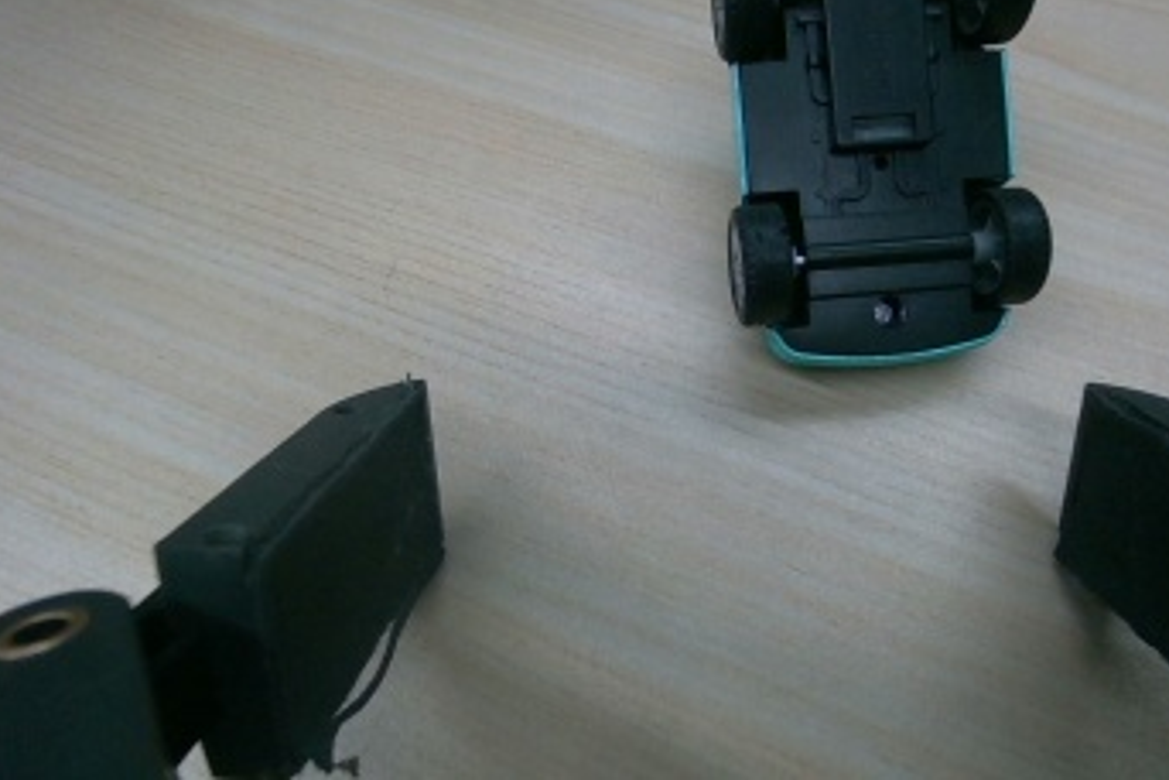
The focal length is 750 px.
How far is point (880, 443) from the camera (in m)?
0.108
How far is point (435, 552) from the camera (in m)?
0.096
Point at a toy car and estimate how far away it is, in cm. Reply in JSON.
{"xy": [887, 241], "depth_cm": 10.2}
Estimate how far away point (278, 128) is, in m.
0.138
